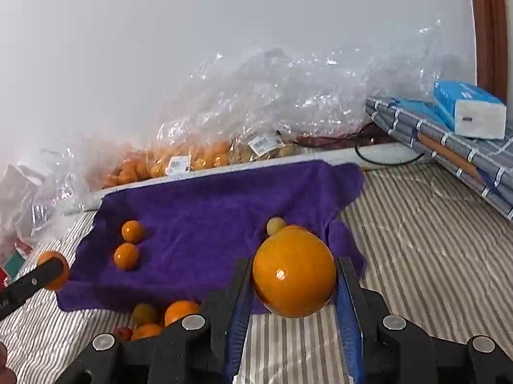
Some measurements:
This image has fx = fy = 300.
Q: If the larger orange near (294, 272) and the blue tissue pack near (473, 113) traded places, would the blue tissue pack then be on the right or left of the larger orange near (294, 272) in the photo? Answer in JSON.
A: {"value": "left"}
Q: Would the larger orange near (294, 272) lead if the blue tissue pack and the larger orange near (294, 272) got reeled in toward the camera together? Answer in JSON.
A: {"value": "yes"}
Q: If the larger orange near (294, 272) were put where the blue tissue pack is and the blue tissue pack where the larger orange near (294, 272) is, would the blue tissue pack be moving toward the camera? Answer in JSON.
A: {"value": "yes"}
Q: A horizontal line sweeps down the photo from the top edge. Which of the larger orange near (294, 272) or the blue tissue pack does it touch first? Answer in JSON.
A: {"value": "the blue tissue pack"}
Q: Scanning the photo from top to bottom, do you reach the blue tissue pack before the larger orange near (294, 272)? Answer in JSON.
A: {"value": "yes"}
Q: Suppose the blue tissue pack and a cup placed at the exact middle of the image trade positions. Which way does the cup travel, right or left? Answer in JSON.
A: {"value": "right"}
